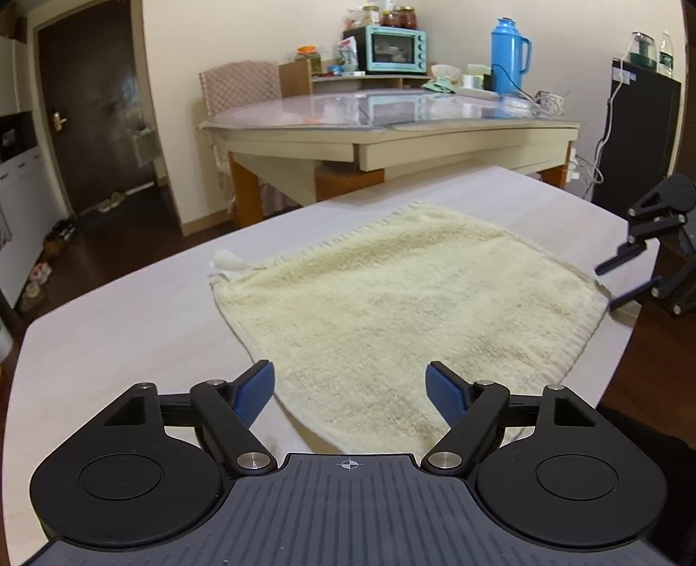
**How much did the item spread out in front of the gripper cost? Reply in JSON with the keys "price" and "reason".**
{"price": null, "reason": "The photo can't show what it cost."}

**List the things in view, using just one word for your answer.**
Towel

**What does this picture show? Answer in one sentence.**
A black and grey gripper faces a pale towel laid on a white table, with another table, a small oven and a door in the room behind.

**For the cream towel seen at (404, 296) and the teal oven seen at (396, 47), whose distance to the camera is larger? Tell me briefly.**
The teal oven is further.

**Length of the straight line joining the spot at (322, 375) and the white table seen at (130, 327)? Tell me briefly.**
About 18.8 cm.

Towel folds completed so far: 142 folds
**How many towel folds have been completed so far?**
So far, 142 folds have been completed.

